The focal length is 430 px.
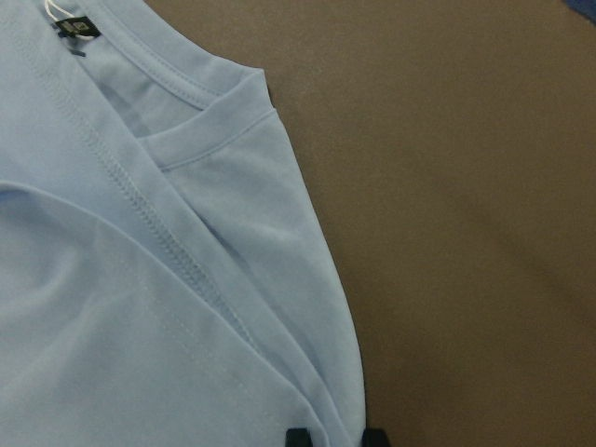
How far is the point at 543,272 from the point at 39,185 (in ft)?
0.686

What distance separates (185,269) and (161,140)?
58 millimetres

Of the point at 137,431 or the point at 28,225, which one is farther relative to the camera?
the point at 28,225

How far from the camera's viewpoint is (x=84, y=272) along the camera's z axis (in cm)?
17.8

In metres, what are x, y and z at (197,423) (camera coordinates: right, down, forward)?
(-0.038, 0.075, 0.160)

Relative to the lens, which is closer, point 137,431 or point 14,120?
point 137,431

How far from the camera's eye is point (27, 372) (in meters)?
0.171

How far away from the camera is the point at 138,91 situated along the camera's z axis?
0.637ft

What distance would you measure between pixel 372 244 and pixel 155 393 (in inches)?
3.97

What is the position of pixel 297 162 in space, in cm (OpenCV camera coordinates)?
(-0.1, -2.5, 17.9)

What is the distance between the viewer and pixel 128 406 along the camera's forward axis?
0.539 feet

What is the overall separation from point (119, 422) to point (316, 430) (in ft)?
0.246

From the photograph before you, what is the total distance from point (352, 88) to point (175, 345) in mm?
127

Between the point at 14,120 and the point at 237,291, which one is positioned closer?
the point at 237,291

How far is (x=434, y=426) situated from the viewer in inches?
5.96

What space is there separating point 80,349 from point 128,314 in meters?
0.023

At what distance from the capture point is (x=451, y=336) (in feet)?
0.515

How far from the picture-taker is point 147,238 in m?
0.177

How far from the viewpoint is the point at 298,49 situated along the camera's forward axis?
0.624 ft

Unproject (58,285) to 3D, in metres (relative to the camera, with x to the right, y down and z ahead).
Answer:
(-0.100, 0.026, 0.178)

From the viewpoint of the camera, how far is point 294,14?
7.65 inches
